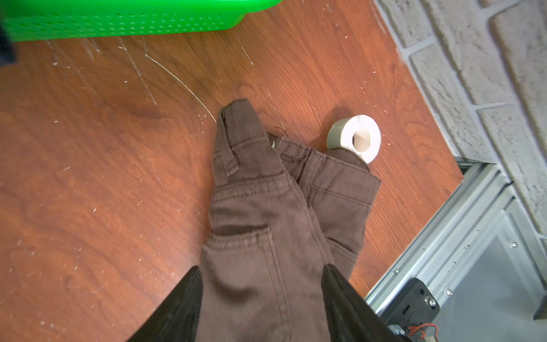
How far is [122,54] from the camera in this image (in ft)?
0.597

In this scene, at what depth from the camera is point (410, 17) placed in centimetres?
26.5

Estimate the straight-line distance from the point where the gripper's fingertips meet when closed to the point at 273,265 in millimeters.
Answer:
61

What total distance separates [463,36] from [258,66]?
25.9 centimetres

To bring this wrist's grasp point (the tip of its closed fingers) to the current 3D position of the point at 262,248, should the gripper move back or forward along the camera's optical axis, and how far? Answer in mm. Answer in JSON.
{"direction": "forward", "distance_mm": 54}

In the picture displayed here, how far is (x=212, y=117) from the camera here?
20.5 cm

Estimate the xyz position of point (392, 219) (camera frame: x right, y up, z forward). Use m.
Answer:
(0.183, -0.069, 0.277)

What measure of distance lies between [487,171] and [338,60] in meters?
0.319

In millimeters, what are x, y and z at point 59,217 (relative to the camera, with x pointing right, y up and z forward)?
(-193, -42, 179)

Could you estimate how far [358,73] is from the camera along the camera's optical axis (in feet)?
0.806

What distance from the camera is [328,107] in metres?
0.239

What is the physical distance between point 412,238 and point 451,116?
0.655ft

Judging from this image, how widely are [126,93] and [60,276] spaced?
174 mm

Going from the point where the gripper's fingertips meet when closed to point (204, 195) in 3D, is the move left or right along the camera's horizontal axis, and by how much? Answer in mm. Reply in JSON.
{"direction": "left", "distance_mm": 68}

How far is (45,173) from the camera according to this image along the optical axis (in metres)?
0.174

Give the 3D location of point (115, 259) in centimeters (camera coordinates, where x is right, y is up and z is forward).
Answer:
(-15.2, -8.5, 19.2)

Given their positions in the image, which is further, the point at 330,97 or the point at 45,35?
the point at 330,97

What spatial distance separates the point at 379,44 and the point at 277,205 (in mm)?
247

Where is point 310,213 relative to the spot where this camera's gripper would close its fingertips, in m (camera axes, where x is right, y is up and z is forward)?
(0.036, 0.016, 0.064)

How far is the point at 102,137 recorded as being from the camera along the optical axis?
0.182m

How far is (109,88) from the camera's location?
0.181m

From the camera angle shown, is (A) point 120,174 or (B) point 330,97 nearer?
(A) point 120,174

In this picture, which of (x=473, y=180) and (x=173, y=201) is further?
(x=473, y=180)

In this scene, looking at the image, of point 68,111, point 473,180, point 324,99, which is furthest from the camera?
point 473,180

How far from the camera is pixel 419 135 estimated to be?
10.92 inches

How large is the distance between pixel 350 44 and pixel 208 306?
30.5 centimetres

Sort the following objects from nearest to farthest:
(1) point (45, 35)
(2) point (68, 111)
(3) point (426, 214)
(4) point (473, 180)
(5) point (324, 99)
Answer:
(1) point (45, 35), (2) point (68, 111), (5) point (324, 99), (3) point (426, 214), (4) point (473, 180)
